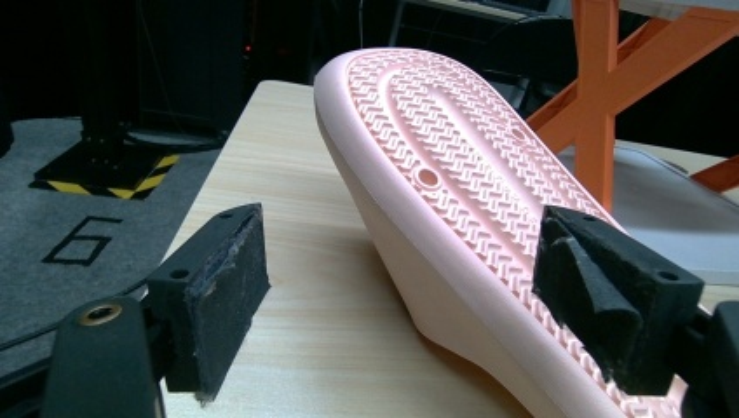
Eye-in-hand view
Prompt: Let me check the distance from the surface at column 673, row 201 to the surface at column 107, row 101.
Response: The direct distance between the surface at column 673, row 201 and the surface at column 107, row 101 works out to 1502 millimeters.

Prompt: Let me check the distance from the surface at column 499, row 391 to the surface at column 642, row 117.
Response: The direct distance between the surface at column 499, row 391 and the surface at column 642, row 117 works out to 1646 millimeters.

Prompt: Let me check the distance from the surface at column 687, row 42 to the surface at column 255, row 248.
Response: The direct distance between the surface at column 687, row 42 and the surface at column 255, row 248 works out to 287 millimeters.

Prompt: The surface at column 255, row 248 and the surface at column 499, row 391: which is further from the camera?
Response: Comparing how far the surface at column 255, row 248 and the surface at column 499, row 391 are from the camera, the farther is the surface at column 499, row 391.

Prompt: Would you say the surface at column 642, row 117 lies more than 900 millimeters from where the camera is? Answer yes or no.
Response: yes

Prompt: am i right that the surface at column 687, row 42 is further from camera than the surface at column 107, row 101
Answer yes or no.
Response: no

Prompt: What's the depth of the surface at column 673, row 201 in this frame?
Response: The camera sees the surface at column 673, row 201 at a depth of 378 millimeters.

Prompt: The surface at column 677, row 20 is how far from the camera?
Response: Measured from the camera, the surface at column 677, row 20 is 236 millimeters away.

